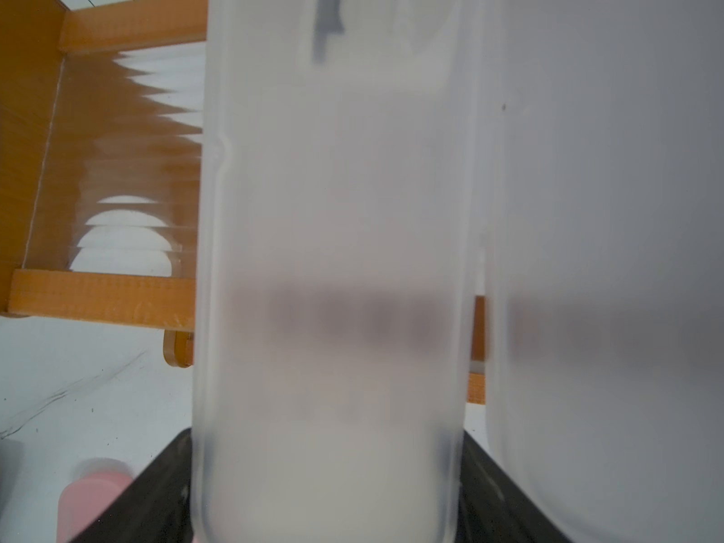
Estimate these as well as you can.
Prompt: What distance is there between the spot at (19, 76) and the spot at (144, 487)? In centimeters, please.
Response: 18.5 cm

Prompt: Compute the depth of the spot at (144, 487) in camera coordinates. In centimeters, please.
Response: 6.3 cm

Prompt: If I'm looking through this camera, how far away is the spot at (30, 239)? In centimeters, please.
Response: 12.9 cm

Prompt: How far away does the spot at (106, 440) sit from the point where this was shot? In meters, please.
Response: 0.269 m

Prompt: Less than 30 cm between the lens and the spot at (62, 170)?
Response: Yes

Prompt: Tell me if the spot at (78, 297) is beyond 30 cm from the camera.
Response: No

